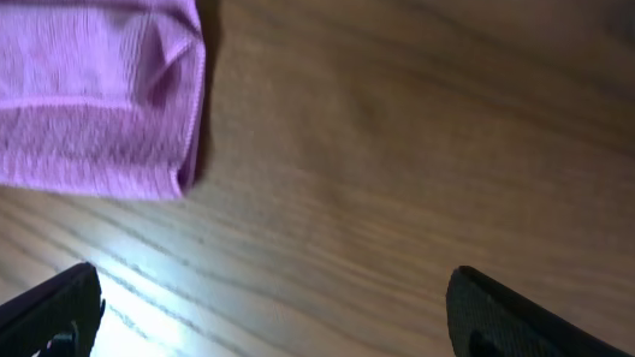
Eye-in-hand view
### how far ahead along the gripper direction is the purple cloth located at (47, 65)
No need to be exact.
16 centimetres.

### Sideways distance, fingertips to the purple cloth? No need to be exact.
Left by 13 centimetres.

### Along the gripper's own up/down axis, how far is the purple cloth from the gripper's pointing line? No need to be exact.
Up by 2 centimetres.

